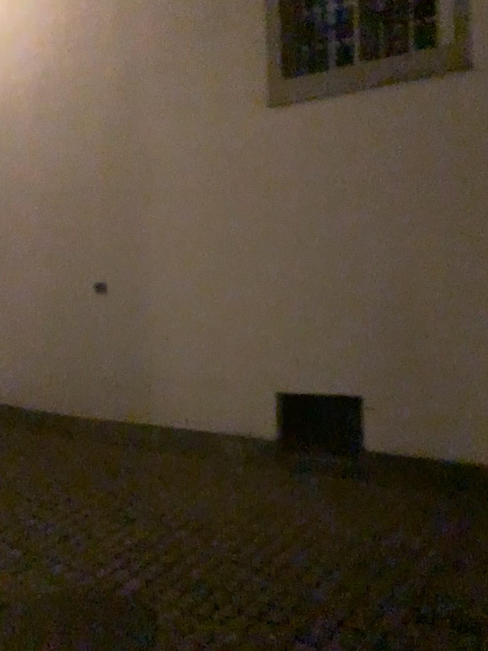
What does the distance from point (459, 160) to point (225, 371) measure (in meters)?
2.04

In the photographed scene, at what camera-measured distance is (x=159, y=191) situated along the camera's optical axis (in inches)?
194

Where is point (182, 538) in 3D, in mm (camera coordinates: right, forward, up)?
(-333, 3673, -1145)

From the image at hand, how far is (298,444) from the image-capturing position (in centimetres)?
444

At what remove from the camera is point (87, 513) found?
160 inches

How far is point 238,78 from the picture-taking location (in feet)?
14.9

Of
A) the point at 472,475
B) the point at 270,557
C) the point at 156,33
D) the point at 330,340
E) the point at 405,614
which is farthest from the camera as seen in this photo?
the point at 156,33

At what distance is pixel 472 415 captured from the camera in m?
3.80

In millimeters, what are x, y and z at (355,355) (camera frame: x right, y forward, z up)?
(684, 4165, -185)

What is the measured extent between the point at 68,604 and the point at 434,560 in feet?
5.59

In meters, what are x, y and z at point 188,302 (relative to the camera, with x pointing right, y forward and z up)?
(-0.40, 4.86, 0.17)

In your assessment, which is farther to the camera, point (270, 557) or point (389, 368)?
point (389, 368)

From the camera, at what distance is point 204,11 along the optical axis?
182 inches

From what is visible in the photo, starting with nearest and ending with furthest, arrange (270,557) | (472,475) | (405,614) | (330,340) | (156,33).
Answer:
1. (405,614)
2. (270,557)
3. (472,475)
4. (330,340)
5. (156,33)

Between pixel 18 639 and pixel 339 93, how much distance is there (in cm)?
339

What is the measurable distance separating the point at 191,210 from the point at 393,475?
7.36 ft

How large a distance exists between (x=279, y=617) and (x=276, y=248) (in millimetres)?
2328

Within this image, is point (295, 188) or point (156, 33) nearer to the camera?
point (295, 188)

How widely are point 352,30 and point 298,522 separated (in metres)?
3.02

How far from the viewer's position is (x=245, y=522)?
12.5ft

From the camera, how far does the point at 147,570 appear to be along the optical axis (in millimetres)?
3351

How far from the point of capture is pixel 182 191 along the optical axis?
4829 mm

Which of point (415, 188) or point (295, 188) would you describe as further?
point (295, 188)
